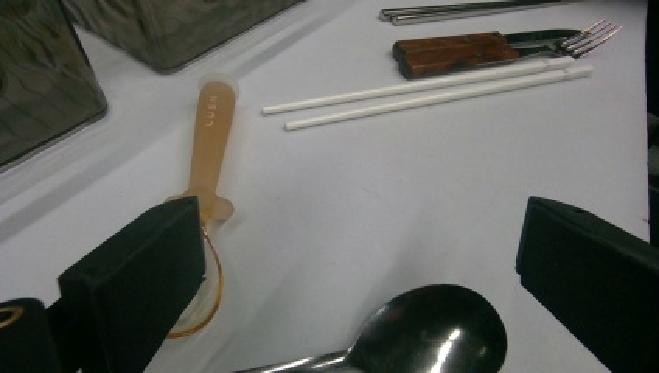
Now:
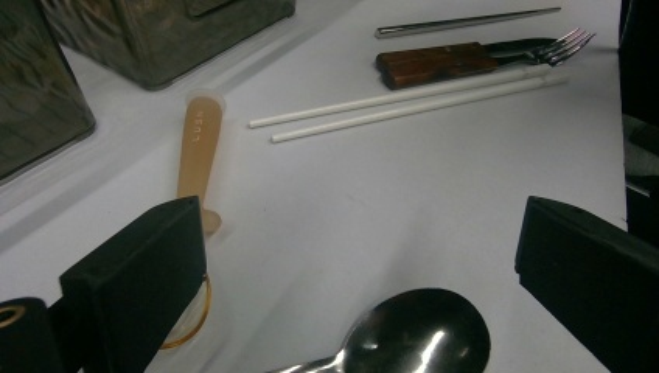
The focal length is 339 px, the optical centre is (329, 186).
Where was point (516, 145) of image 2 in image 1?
[535, 140]
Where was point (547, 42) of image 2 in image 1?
[571, 33]
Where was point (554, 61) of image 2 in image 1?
[577, 53]
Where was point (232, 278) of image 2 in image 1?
[244, 268]
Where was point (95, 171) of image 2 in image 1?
[107, 155]
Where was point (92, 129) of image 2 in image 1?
[104, 112]
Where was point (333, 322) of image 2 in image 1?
[345, 315]
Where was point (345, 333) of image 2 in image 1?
[358, 327]
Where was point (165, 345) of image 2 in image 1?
[176, 335]
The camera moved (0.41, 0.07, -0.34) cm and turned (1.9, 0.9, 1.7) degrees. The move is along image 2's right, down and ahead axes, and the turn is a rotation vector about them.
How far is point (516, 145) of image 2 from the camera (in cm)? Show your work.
In image 1: (535, 140)
Lens distortion: small
Without the rotation = (535, 140) rotated by (-1.9, -0.9, -1.7) degrees = (526, 146)
Parallax in x = 526 - 516 = 10 px
Pixels from centre = 526 - 329 = 197 px
Depth = (focal length · move right - pixels from centre · move ahead) / parallax = (339 · 0.41 - 197 · (-0.34)) / 10 = (138.99 - (-66.98)) / 10 = 205.97 / 10 = 20.6 cm
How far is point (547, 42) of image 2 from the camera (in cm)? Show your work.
In image 1: (571, 33)
Lens distortion: small
Without the rotation = (571, 33) rotated by (-1.9, -0.9, -1.7) degrees = (555, 41)
Parallax in x = 555 - 547 = 8 px, too small to triangulate
Depth ≈ 29.5 cm
